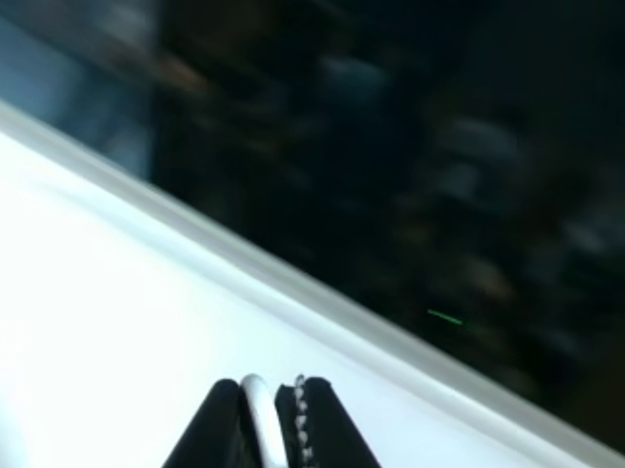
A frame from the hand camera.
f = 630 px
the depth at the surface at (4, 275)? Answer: ~497 mm
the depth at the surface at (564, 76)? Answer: ~616 mm
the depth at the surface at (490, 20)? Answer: ~598 mm
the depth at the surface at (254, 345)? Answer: ~525 mm
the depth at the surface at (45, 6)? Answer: ~568 mm
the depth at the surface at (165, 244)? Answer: ~500 mm
